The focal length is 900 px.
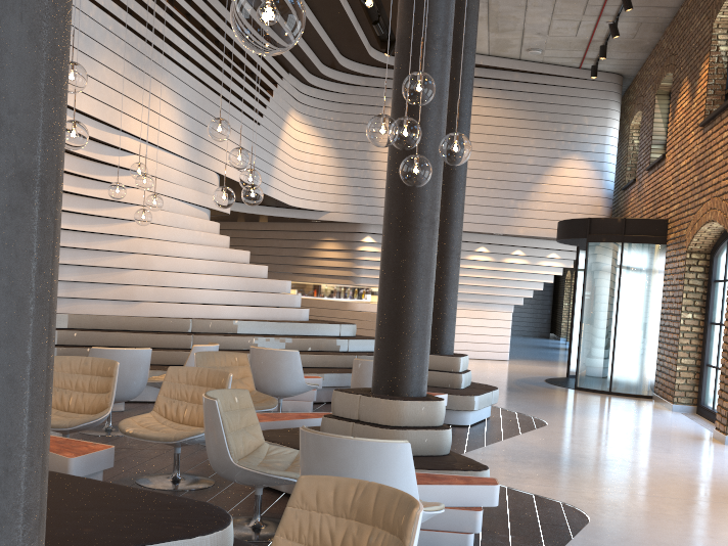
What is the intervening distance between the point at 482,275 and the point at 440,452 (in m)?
14.0

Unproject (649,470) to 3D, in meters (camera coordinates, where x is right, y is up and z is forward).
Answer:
(2.47, -1.71, 7.68)

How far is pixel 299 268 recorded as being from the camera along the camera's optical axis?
1973 centimetres

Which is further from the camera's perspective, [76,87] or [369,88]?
[369,88]

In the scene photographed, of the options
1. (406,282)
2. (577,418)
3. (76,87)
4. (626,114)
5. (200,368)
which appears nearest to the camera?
(76,87)

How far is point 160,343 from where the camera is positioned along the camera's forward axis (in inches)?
404

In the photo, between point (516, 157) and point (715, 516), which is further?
point (516, 157)

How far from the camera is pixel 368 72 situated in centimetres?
1800

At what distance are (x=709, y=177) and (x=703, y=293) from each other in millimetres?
1779

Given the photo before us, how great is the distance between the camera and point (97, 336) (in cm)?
995

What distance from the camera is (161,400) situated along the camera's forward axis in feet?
20.7

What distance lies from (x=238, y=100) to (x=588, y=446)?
7.64 m

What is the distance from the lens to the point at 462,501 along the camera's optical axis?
487 cm

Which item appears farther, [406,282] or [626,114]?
[626,114]

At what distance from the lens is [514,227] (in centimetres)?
1847

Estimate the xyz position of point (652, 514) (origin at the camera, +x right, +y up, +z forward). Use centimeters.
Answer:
(197, -165, 603)

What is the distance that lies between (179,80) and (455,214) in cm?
377

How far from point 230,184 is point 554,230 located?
289 inches

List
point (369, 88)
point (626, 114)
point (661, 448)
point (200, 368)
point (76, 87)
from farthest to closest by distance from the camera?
point (626, 114) > point (369, 88) > point (661, 448) > point (200, 368) > point (76, 87)

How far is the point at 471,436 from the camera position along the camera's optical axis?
898cm

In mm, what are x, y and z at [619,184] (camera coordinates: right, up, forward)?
(5627, 1938, 20025)

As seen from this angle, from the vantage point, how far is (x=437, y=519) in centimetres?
480

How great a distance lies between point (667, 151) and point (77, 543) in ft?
43.9
